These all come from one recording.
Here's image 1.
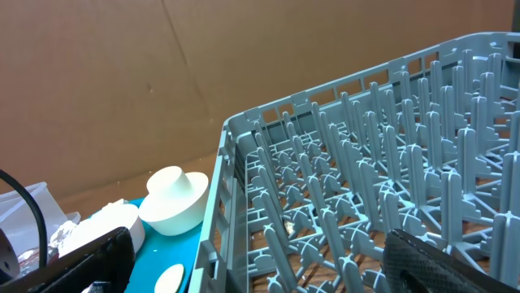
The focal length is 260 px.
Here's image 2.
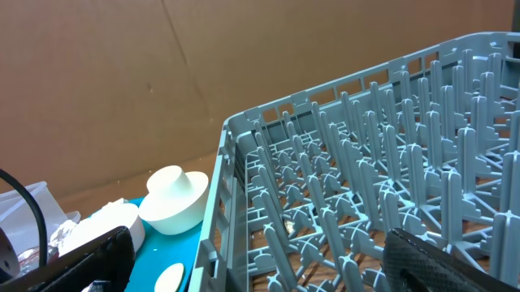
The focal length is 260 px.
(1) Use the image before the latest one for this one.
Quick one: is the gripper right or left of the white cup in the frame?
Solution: right
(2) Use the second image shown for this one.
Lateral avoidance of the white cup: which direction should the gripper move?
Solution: right
